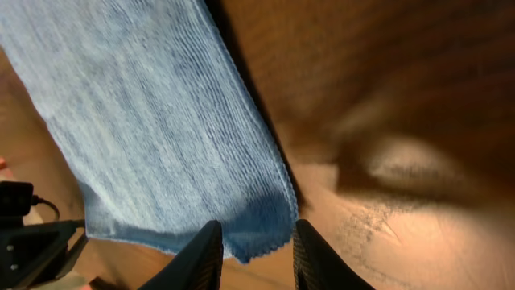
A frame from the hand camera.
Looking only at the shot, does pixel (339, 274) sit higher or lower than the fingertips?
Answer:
lower
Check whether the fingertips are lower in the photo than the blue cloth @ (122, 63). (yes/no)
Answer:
yes
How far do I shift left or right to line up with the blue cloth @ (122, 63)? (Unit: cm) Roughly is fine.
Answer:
left 8 centimetres
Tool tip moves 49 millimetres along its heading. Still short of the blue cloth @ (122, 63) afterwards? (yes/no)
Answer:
yes
